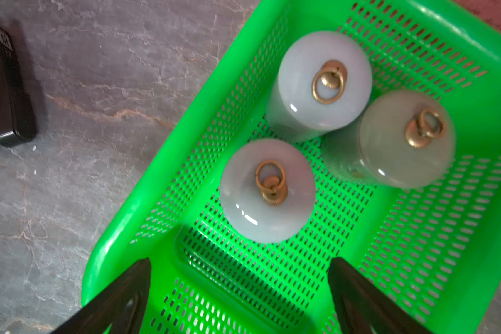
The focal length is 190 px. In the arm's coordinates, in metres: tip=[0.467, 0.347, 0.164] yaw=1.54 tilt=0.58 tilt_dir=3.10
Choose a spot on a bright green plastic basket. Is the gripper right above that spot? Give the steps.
Bright green plastic basket: pixel (424, 240)
Spot straight below the gripper: (236, 221)
Gap right in the picture ≈ 0.182 m
Gap up in the picture ≈ -0.005 m
Picture right, in the arm's axes = (cos(yaw), sin(yaw)) = (cos(1.54), sin(1.54)) = (0.031, 1.000)
Picture up, in the arm's axes = (-sin(yaw), cos(yaw)) = (-1.000, 0.031)
Move = gap right · picture right + gap up · picture up = 0.182 · (0.031, 1.000) + (-0.005) · (-1.000, 0.031) = (0.011, 0.182) m
New position = tip + move = (0.467, 0.347) + (0.011, 0.182) = (0.478, 0.529) m
Distance to move = √(0.011² + 0.182²) = 0.182 m
Lined up (within 0.02 m)? 0.182 ≥ 0.02, so no
